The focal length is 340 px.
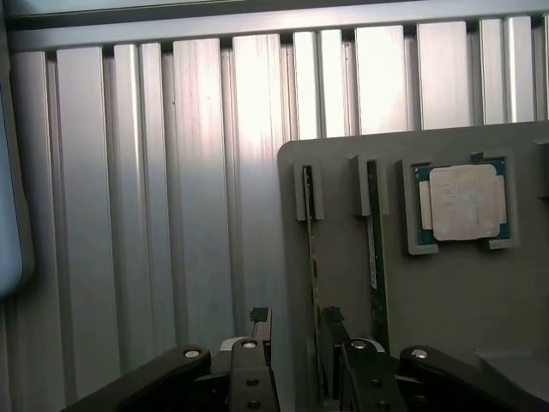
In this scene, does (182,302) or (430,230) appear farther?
(182,302)

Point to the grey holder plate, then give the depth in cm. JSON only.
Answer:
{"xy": [463, 300], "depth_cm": 20.8}

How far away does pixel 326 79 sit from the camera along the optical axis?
0.722 feet

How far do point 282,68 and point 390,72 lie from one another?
0.07 metres

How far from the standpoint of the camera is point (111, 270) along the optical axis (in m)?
0.23

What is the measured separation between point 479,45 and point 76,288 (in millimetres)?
312

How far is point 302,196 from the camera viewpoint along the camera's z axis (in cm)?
19.3

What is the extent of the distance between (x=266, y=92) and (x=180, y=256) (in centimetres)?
12.2

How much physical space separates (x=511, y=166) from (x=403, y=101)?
0.245 feet

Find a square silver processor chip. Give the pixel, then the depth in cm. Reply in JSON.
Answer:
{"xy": [463, 202], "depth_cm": 19.6}

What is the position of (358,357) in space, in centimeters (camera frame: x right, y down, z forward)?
(2.5, 4.2, 9.6)

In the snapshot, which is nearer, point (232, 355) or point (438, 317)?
point (232, 355)

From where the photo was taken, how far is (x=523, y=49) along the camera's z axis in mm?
215

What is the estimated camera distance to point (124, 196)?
226 millimetres

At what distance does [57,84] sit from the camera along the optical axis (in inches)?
9.03

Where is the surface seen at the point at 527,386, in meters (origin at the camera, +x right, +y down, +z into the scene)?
(0.133, 0.093, 0.176)

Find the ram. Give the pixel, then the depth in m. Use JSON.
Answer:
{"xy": [310, 249], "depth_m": 0.187}

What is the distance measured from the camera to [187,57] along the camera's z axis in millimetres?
225

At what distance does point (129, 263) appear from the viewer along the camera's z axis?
0.23 m
